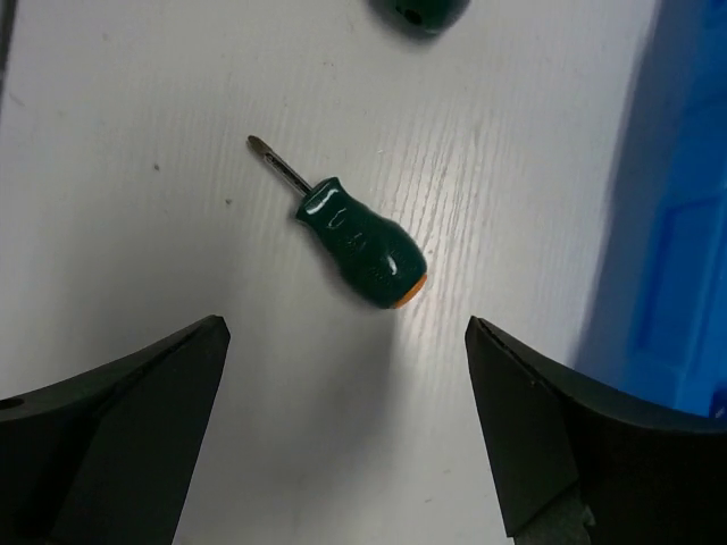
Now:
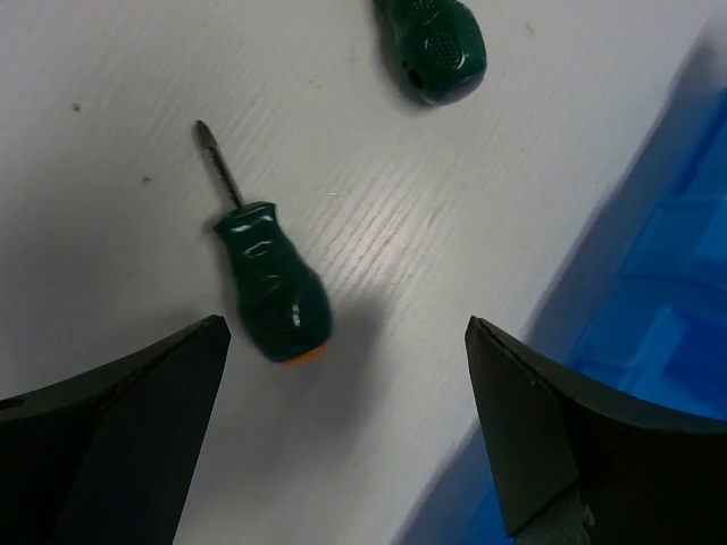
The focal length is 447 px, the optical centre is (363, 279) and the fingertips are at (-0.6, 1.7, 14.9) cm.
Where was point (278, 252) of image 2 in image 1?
[355, 216]
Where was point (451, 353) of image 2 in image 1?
[542, 251]
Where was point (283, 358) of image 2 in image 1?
[391, 302]
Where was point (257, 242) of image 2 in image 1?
[334, 214]
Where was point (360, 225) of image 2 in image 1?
[415, 168]
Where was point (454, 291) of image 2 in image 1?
[523, 193]
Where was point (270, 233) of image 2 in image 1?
[342, 202]
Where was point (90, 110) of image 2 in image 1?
[166, 165]
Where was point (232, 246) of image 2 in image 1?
[315, 226]
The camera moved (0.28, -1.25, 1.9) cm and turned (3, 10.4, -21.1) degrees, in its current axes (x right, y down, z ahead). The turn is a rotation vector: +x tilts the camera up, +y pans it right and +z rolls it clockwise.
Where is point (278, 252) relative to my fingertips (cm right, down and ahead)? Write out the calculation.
Match in image 1: (355, 216)
Lens distortion: small
With the camera's turn undone = (355, 216) rotated by (-3, -10.4, 21.1) degrees = (294, 225)
Parallax in y = 225 - 252 = -27 px
Pixels from centre = 225 - 279 = -54 px
Depth = (focal length * move down - pixels from centre * move ahead) / parallax = (447 * (-1.25) - (-54) * 1.9) / (-27) = (-558.75 - (-102.6)) / (-27) = -456.15 / (-27) = 16.9 cm
Right of the camera = (x - centre x) * depth / focal length = (278 - 363) * 16.9 / 447 = -3.2 cm
Down from the camera = (y - centre y) * depth / focal length = (252 - 279) * 16.9 / 447 = -1.0 cm
Offset = (right, down, depth) - fingertips = (-3.2, -1.0, 16.9) - (-0.6, 1.7, 14.9) = (-2.6, -2.7, 2.0) cm
Would the fingertips close on that exact spot? no
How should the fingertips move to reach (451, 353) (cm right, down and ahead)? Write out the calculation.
Match in image 1: (542, 251)
Lens distortion: small
With the camera's turn undone = (542, 251) rotated by (-3, -10.4, 21.1) degrees = (449, 323)
Parallax in y = 323 - 353 = -30 px
Pixels from centre = 323 - 279 = 44 px
Depth = (focal length * move down - pixels from centre * move ahead) / parallax = (447 * (-1.25) - 44 * 1.9) / (-30) = (-558.75 - 83.6) / (-30) = -642.35 / (-30) = 21.4 cm
Right of the camera = (x - centre x) * depth / focal length = (451 - 363) * 21.4 / 447 = 4.2 cm
Down from the camera = (y - centre y) * depth / focal length = (353 - 279) * 21.4 / 447 = 3.5 cm
Offset = (right, down, depth) - fingertips = (4.2, 3.5, 21.4) - (-0.6, 1.7, 14.9) = (4.8, 1.8, 6.5) cm
Would the fingertips close on that exact spot? no
